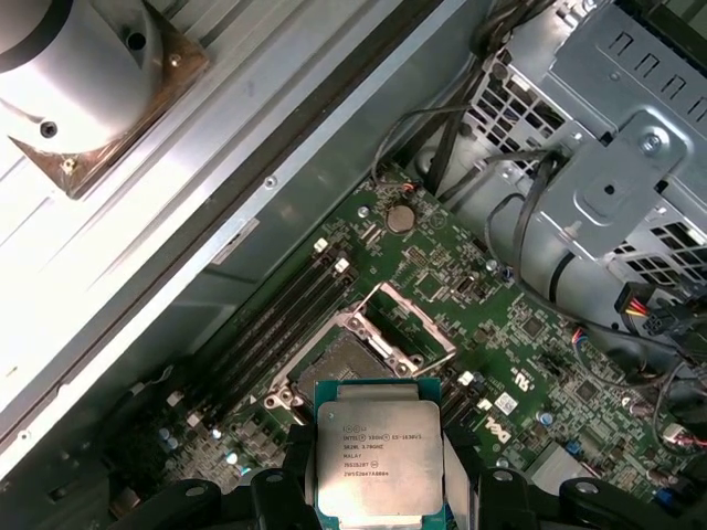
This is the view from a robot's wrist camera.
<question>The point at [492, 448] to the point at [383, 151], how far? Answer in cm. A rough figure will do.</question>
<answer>22 cm</answer>
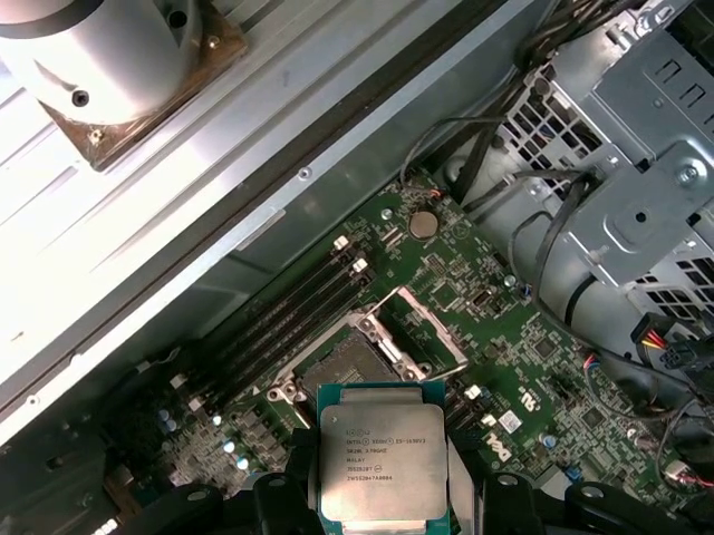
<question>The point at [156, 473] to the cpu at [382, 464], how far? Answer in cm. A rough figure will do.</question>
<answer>24 cm</answer>
